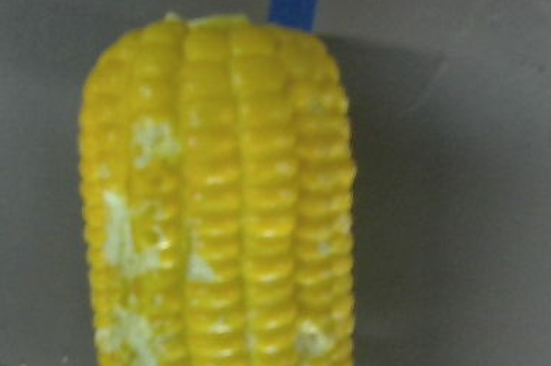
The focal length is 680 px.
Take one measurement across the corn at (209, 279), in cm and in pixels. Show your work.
Real size ≈ 4.5 cm
Edge pixels: (91, 279), (350, 279)
Size in the image = 350 − 91 = 259 px
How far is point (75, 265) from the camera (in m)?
0.156
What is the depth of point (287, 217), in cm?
10.5
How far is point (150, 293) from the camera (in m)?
0.110
